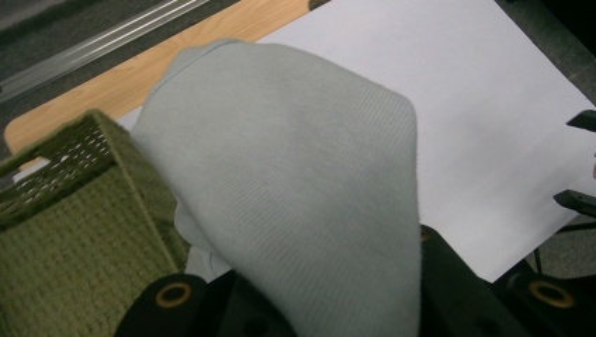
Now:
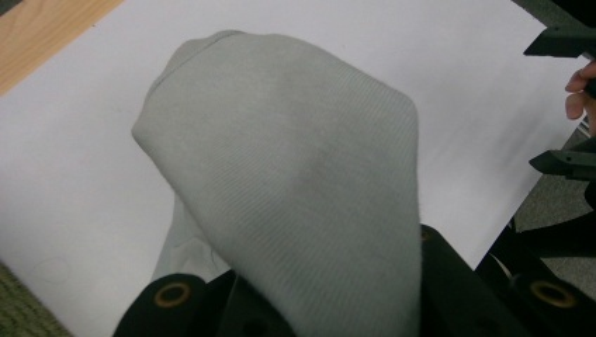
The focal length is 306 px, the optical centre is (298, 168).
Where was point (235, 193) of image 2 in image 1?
moved
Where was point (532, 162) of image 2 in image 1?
[555, 197]
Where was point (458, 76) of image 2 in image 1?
[511, 132]
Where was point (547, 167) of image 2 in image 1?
[565, 202]
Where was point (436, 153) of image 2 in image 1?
[481, 186]
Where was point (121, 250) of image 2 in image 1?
hidden
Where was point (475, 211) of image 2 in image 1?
[504, 237]
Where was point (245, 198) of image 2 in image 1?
moved
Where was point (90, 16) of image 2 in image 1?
[250, 36]
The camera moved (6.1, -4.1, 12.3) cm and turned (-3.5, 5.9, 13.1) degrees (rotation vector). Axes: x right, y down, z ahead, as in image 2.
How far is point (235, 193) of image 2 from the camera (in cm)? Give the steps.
Match in image 1: it moved, so can't triangulate
Estimated depth ≈ 6.7 cm
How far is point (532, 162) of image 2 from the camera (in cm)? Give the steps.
Match in image 1: (555, 197)
Lens distortion: small
With the camera's turn undone = (555, 197) rotated by (3.5, -5.9, -13.1) degrees = (504, 126)
Shift in y = 126 - 162 = -36 px
Pixels from centre = 126 - 168 = -42 px
Depth = (focal length · move down - pixels from centre · move ahead) / shift = (306 · (-4.1) - (-42) · 12.3) / (-36) = (-1254.6 - (-516.6)) / (-36) = -738 / (-36) = 20.5 cm
